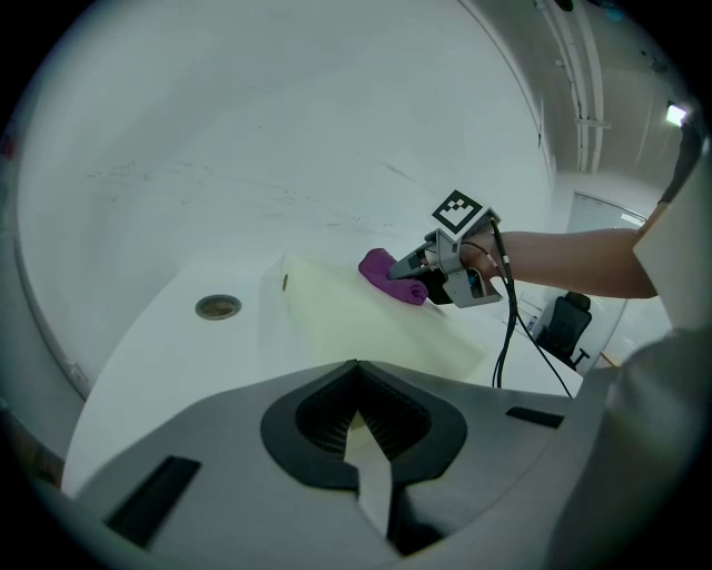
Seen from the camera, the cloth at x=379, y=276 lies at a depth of 12.4 in.
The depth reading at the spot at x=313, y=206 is 12.4 in.
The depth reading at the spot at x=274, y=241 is 12.1 in.
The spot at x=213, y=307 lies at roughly 8.0 in from the camera.
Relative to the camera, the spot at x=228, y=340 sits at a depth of 6.6 in.
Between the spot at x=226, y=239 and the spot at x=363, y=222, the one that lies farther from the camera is the spot at x=363, y=222.
